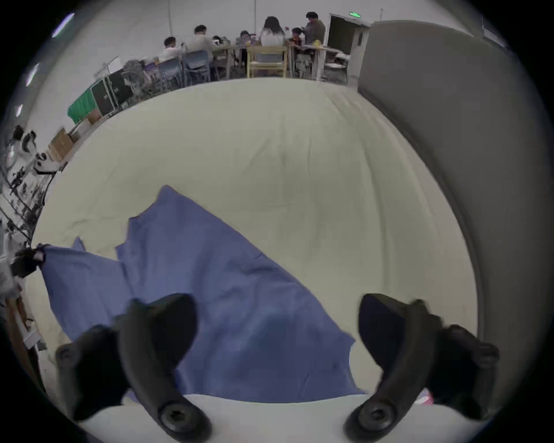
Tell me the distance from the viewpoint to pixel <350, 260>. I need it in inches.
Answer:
Around 7.8in
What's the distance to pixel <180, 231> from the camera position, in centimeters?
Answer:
Around 20.9cm
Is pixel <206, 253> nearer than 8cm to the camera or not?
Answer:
Nope
